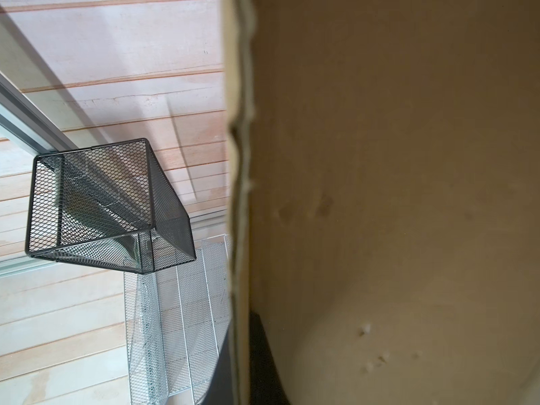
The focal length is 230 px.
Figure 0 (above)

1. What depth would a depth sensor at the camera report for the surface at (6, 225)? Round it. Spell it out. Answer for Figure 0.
Forty-two centimetres
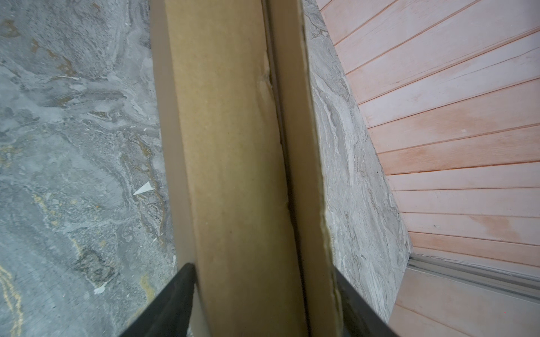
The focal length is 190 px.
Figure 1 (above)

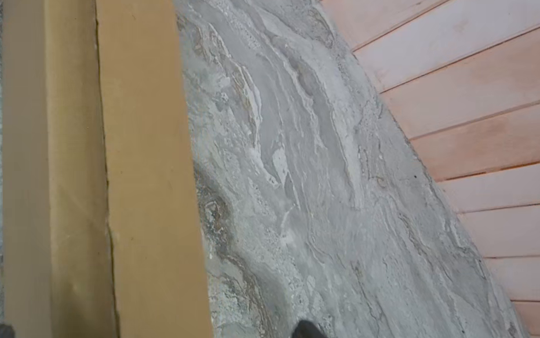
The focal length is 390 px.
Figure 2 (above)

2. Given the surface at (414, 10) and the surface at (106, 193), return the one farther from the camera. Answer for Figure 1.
The surface at (414, 10)
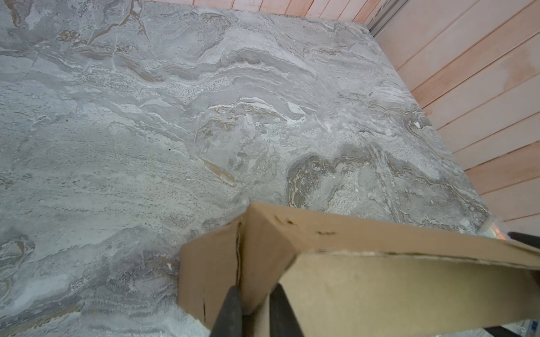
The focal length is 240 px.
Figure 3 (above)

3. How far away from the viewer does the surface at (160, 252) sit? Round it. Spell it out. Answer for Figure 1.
Twenty-one centimetres
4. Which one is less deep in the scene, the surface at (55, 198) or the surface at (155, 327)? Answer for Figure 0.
The surface at (55, 198)
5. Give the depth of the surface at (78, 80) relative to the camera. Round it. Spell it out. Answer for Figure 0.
Twenty-three centimetres
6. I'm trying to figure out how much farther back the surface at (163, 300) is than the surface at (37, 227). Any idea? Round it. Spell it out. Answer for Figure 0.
Forty centimetres
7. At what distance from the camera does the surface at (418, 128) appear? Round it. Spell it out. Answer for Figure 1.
Forty-two centimetres
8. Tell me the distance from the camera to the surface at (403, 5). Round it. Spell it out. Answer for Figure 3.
Sixty-seven centimetres
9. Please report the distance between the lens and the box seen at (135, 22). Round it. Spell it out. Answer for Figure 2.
Thirteen centimetres
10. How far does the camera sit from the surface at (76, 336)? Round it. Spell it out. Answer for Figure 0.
Fifty-six centimetres
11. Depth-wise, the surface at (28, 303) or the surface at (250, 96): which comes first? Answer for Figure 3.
The surface at (28, 303)
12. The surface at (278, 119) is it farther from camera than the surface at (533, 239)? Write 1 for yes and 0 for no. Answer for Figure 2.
0
